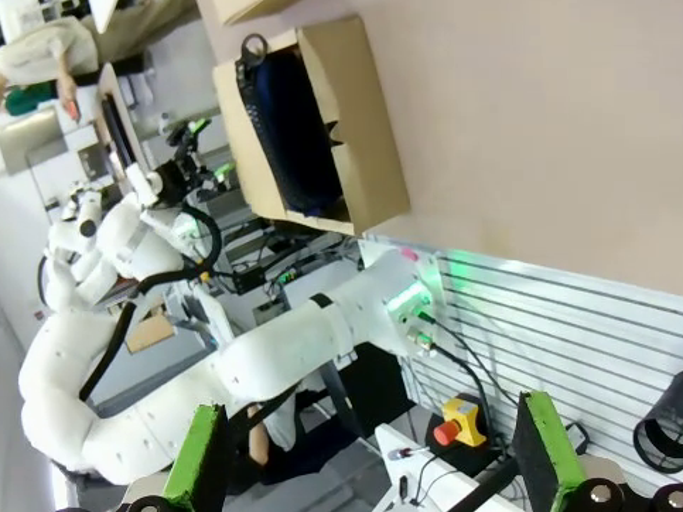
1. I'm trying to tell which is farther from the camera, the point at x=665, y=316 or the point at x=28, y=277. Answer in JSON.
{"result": "point at x=28, y=277"}
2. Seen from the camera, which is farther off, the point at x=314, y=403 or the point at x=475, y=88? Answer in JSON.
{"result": "point at x=314, y=403"}
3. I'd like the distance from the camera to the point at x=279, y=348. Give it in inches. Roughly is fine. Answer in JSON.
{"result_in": 31}
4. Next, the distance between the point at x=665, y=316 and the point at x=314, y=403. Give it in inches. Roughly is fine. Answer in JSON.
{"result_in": 106}
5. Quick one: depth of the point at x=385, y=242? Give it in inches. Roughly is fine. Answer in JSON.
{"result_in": 38}
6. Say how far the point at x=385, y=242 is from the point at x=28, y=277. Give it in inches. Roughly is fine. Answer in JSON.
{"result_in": 234}
